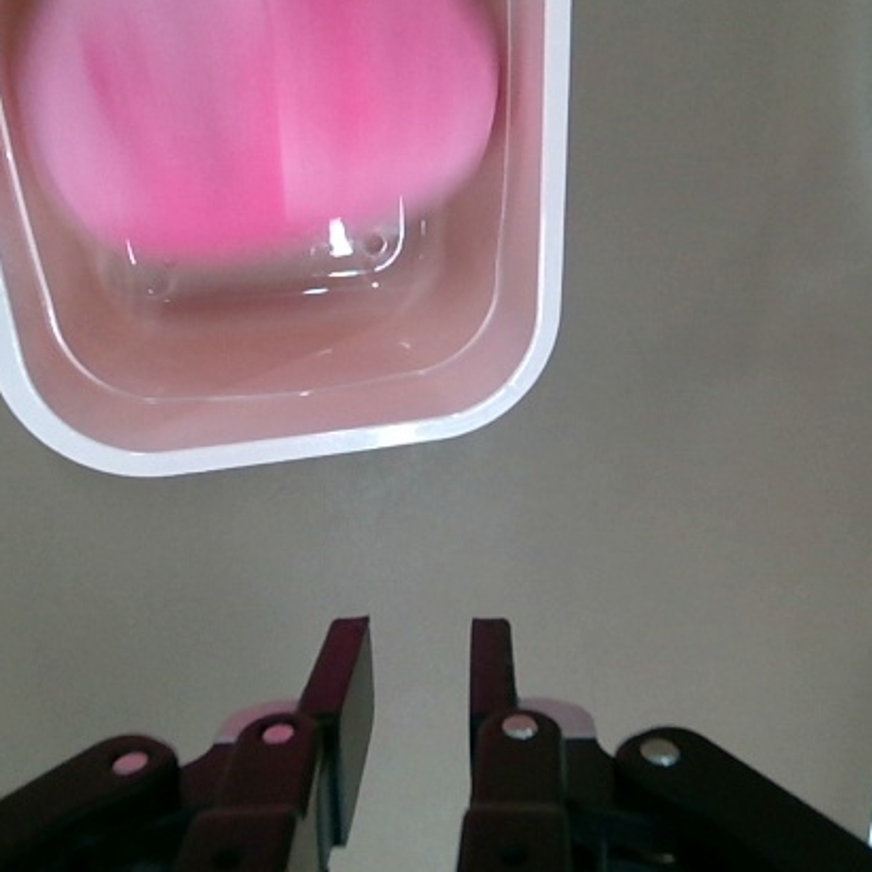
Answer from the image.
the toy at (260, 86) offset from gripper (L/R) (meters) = 0.071 to the left
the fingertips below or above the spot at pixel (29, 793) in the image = above
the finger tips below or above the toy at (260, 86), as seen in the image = below
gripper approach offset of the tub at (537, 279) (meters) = 0.214
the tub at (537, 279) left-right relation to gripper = right
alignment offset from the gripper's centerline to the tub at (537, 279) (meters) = 0.041 to the right and 0.074 up
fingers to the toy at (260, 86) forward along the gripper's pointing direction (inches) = 6.9
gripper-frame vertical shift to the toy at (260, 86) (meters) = 0.149 up
